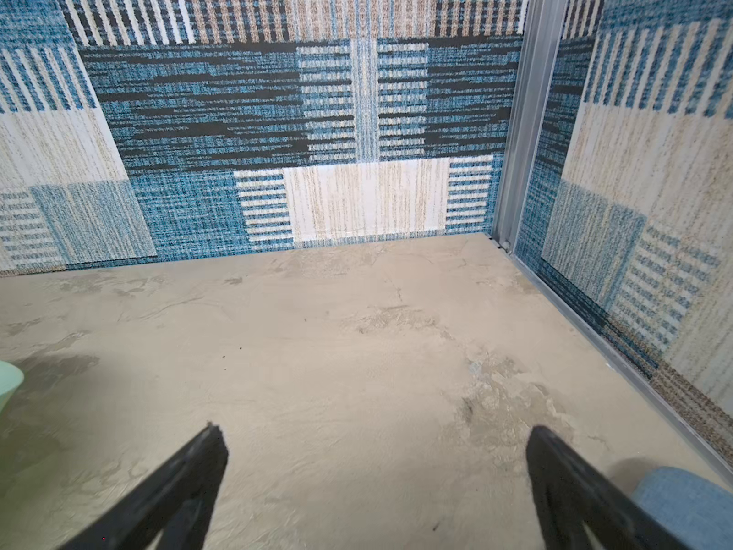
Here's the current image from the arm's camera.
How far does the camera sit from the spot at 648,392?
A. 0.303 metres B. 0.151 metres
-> A
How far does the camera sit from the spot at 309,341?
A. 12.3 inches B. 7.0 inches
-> A
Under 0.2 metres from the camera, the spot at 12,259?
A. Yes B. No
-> B
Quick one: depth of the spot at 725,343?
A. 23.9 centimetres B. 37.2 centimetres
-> A
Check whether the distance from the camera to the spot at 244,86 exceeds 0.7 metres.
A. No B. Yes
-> A
